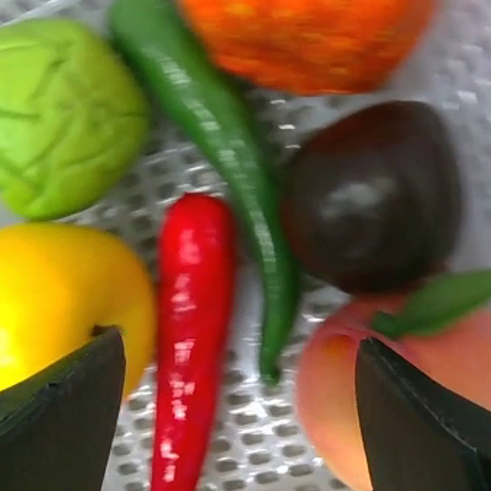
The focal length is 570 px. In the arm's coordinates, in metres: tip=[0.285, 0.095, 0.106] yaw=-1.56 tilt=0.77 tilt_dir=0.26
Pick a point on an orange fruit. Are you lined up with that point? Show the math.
Orange fruit: at (303, 2)
Spot straight below the gripper: (288, 305)
Offset right in the image ~ 0.015 m
Offset up in the image ~ 0.092 m
Image right, in the arm's axes = (cos(yaw), sin(yaw)) = (cos(-1.56), sin(-1.56)) = (0.011, -1.000)
Image up, in the arm's axes = (-sin(yaw), cos(yaw)) = (1.000, 0.011)
Move = offset right * image right + offset up * image up = 0.015 * (0.011, -1.000) + 0.092 * (1.000, 0.011) = (0.092, -0.014) m
New position = tip + move = (0.285, 0.095) + (0.092, -0.014) = (0.377, 0.081) m
Length of the move = sqrt(0.092**2 + (-0.014)**2) = 0.093 m
Lined up (within 0.02 m)? 0.093 >= 0.02, so no
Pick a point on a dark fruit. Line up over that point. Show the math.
Dark fruit: at (368, 196)
Spot straight below the gripper: (288, 305)
Offset right in the image ~ 0.031 m
Offset up in the image ~ 0.041 m
Image right, in the arm's axes = (cos(yaw), sin(yaw)) = (cos(-1.56), sin(-1.56)) = (0.011, -1.000)
Image up, in the arm's axes = (-sin(yaw), cos(yaw)) = (1.000, 0.011)
Move = offset right * image right + offset up * image up = 0.031 * (0.011, -1.000) + 0.041 * (1.000, 0.011) = (0.041, -0.031) m
New position = tip + move = (0.285, 0.095) + (0.041, -0.031) = (0.326, 0.064) m
Length of the move = sqrt(0.041**2 + (-0.031)**2) = 0.051 m
Already lined up (within 0.02 m)? 0.051 >= 0.02, so no
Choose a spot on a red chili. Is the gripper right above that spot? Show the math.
Red chili: at (189, 329)
Spot straight below the gripper: (288, 305)
Offset right in the image ~ -0.037 m
Offset up in the image ~ -0.010 m
Image right, in the arm's axes = (cos(yaw), sin(yaw)) = (cos(-1.56), sin(-1.56)) = (0.011, -1.000)
Image up, in the arm's axes = (-sin(yaw), cos(yaw)) = (1.000, 0.011)
Move = offset right * image right + offset up * image up = -0.037 * (0.011, -1.000) + (-0.010) * (1.000, 0.011) = (-0.010, 0.037) m
New position = tip + move = (0.285, 0.095) + (-0.010, 0.037) = (0.275, 0.132) m
Length of the move = sqrt((-0.010)**2 + 0.037**2) = 0.038 m
Lined up (within 0.02 m)? 0.038 >= 0.02, so no
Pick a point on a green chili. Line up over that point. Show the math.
Green chili: at (217, 126)
Spot straight below the gripper: (288, 305)
Offset right in the image ~ -0.023 m
Offset up in the image ~ 0.066 m
Image right, in the arm's axes = (cos(yaw), sin(yaw)) = (cos(-1.56), sin(-1.56)) = (0.011, -1.000)
Image up, in the arm's axes = (-sin(yaw), cos(yaw)) = (1.000, 0.011)
Move = offset right * image right + offset up * image up = -0.023 * (0.011, -1.000) + 0.066 * (1.000, 0.011) = (0.066, 0.024) m
New position = tip + move = (0.285, 0.095) + (0.066, 0.024) = (0.351, 0.119) m
Length of the move = sqrt(0.066**2 + 0.024**2) = 0.070 m
Already lined up (within 0.02 m)? 0.070 >= 0.02, so no
